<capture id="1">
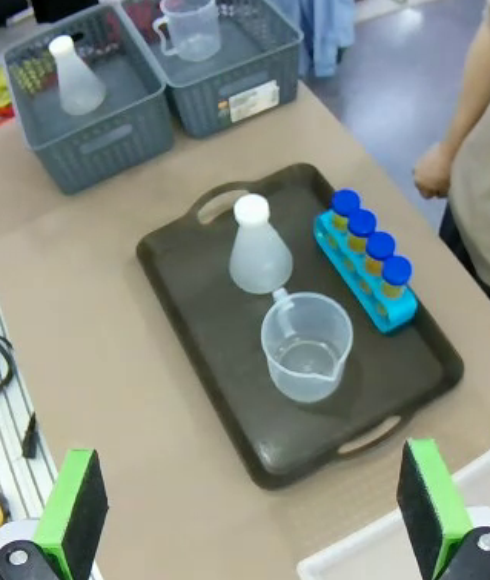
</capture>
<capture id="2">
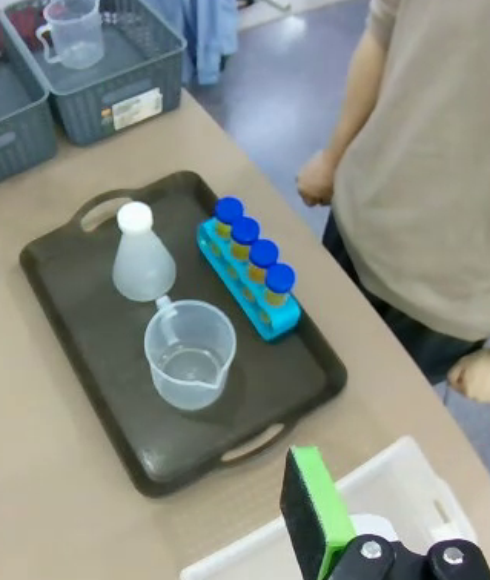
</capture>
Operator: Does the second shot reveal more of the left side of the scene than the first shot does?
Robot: no
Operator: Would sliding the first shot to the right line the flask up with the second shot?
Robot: no
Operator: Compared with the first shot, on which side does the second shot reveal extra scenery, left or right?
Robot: right
